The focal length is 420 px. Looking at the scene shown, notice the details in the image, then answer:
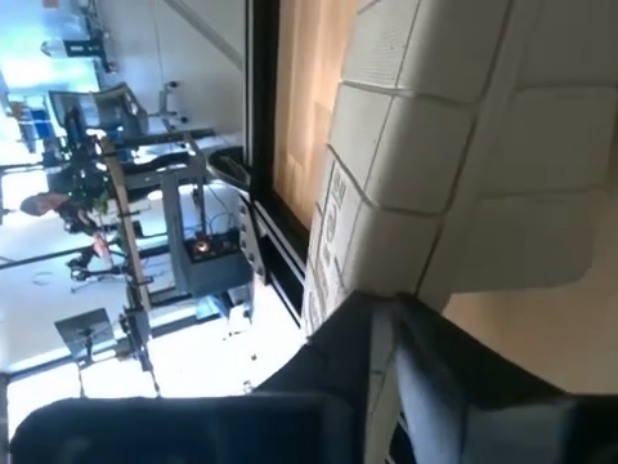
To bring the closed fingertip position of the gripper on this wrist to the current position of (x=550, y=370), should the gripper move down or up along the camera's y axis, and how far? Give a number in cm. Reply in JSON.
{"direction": "down", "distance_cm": 3.4}

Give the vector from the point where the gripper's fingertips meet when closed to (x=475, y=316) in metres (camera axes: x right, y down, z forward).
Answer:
(0.057, 0.019, 0.077)

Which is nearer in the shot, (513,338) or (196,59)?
(513,338)

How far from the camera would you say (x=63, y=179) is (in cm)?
339.1

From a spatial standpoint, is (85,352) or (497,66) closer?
(497,66)

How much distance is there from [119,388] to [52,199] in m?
2.032

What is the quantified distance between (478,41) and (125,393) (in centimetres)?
491.3

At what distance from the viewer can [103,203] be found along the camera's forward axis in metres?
3.429

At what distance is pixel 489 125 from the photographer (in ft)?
0.300

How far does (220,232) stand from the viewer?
11.977 ft

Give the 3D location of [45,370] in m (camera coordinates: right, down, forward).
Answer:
(-2.698, 1.429, 4.483)

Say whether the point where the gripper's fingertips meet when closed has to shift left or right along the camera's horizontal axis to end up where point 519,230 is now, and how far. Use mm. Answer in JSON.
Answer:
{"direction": "right", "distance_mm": 37}

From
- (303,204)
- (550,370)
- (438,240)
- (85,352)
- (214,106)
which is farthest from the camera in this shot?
(85,352)

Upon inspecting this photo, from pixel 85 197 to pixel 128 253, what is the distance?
1.763 feet

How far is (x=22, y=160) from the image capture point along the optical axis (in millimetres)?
4276

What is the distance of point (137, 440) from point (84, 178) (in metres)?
3.807

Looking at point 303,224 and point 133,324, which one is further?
point 133,324

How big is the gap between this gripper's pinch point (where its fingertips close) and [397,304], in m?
0.013

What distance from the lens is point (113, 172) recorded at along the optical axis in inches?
127.05

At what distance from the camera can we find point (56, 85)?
423.2 cm

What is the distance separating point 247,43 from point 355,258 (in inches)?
9.81

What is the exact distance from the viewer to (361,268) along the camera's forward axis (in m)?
0.105

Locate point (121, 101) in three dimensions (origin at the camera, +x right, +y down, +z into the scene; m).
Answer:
(-1.827, -1.283, 4.255)

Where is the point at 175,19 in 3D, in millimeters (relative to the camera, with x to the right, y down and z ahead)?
(-1094, -1755, 3556)

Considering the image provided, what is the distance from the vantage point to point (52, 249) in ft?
14.068

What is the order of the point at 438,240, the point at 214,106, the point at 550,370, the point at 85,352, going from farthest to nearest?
the point at 85,352
the point at 214,106
the point at 550,370
the point at 438,240

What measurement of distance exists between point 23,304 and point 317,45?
5.029m
